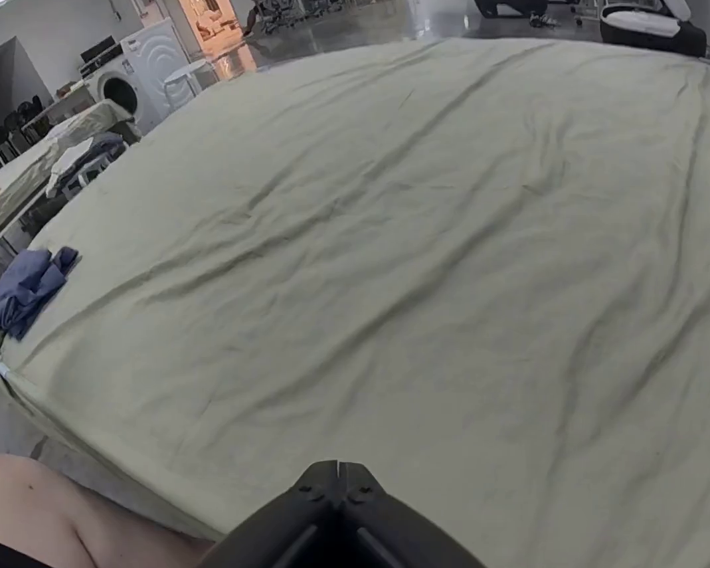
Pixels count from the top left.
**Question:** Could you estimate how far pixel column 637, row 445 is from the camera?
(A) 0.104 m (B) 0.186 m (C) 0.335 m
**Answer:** (B) 0.186 m

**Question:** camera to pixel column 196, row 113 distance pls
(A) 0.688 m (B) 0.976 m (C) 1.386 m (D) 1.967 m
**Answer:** (B) 0.976 m

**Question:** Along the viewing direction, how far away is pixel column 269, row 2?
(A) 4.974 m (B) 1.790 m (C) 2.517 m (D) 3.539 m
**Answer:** (A) 4.974 m

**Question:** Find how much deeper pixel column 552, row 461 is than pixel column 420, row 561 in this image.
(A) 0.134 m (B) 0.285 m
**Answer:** (A) 0.134 m

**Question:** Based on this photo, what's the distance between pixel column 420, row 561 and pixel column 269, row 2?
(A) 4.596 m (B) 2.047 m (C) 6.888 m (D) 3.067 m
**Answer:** (C) 6.888 m

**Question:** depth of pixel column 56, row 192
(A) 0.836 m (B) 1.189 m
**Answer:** (B) 1.189 m

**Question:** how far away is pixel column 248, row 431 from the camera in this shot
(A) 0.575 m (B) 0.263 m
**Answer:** (B) 0.263 m

